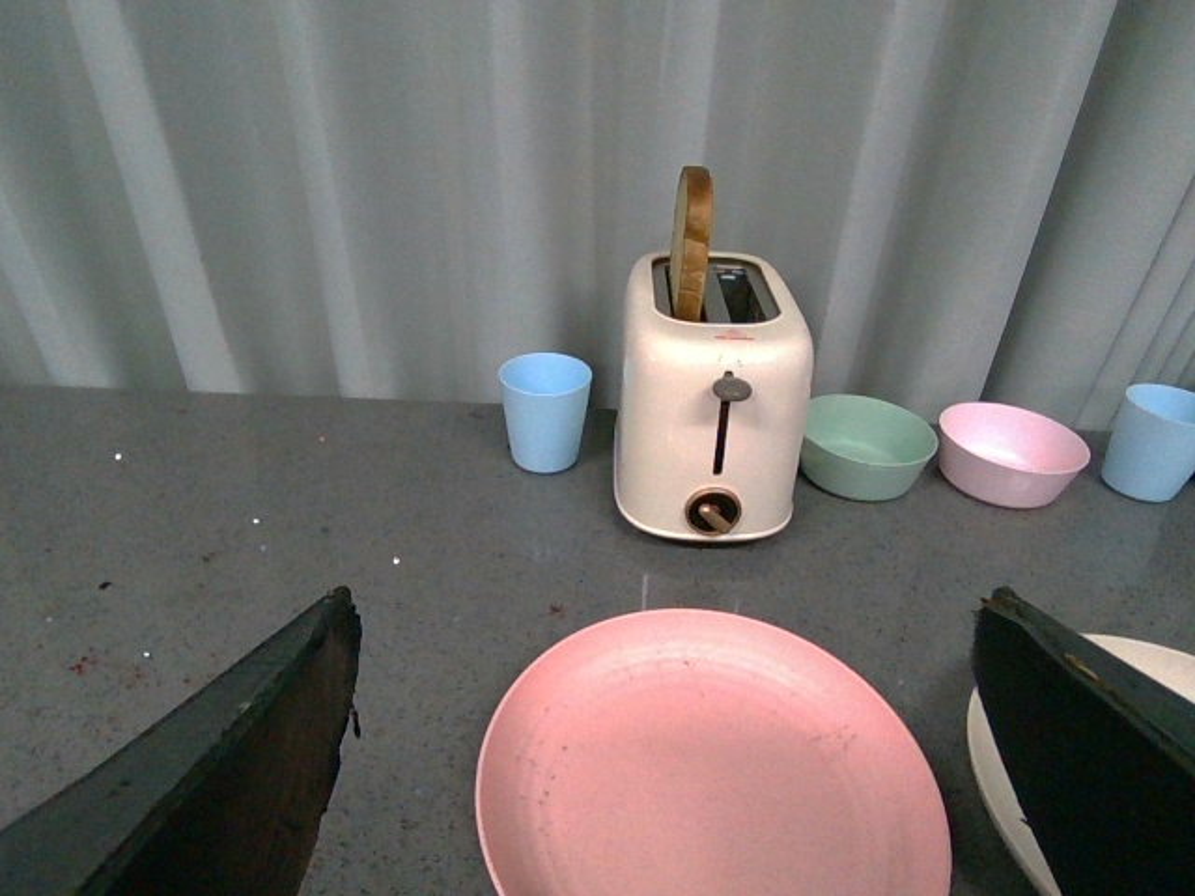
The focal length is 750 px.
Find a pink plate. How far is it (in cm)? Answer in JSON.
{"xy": [682, 751], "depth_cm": 41.6}
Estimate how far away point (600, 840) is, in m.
0.37
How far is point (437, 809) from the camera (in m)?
0.38
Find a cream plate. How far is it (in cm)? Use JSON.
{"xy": [1171, 667], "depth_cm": 44.6}
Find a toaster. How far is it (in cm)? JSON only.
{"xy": [716, 387], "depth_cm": 47.4}
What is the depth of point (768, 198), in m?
0.68
